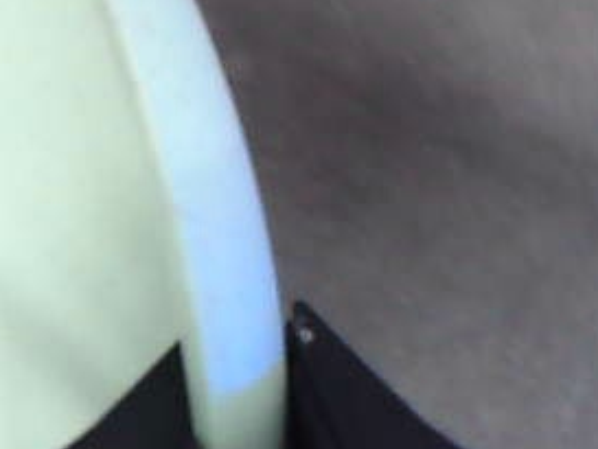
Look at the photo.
<question>How far away from the viewer does the spot at pixel (1, 281) sit?
[A] 193 mm
[B] 365 mm</question>
<answer>A</answer>
<question>For this image, determine the depth of the spot at pixel (296, 329).
[A] 123 mm
[B] 234 mm
[C] 446 mm</question>
<answer>A</answer>
<question>Which sits closer to the camera, the spot at pixel (345, 250) or the spot at pixel (163, 171), in this frame?
[A] the spot at pixel (163, 171)
[B] the spot at pixel (345, 250)</question>
<answer>A</answer>
<question>Estimate the real-world distance between the spot at pixel (1, 281) and the spot at pixel (163, 171).
[A] 109 mm
[B] 209 mm</question>
<answer>A</answer>
<question>Camera-to-spot at pixel (423, 5) range?
[A] 500 mm
[B] 313 mm
[C] 799 mm</question>
<answer>B</answer>
<question>Camera-to-spot at pixel (288, 366) range?
[A] 113 mm
[B] 66 mm</question>
<answer>A</answer>
<question>i need the depth for the spot at pixel (349, 252)
[A] 216 mm
[B] 315 mm
[C] 665 mm
[D] 457 mm</question>
<answer>B</answer>
